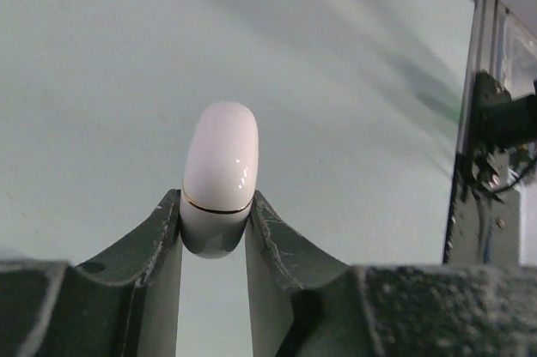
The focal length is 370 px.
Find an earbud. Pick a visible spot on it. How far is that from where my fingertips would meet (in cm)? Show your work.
Where the fingertips would meet: pixel (217, 198), depth ≈ 14.9 cm
Earbud: pixel (220, 172), depth ≈ 11.2 cm
Forward = object depth − fingertip depth = 11.2 − 14.9 = -3.7 cm
Right of the fingertips ≈ 0.1 cm
Down from the fingertips ≈ -1.3 cm
Total distance = √(forward² + right² + down²) = √((-3.7)² + 0.1² + (-1.3)²) = 3.9 cm
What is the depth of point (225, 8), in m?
0.383
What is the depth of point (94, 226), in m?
0.267
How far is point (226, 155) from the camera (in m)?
0.115
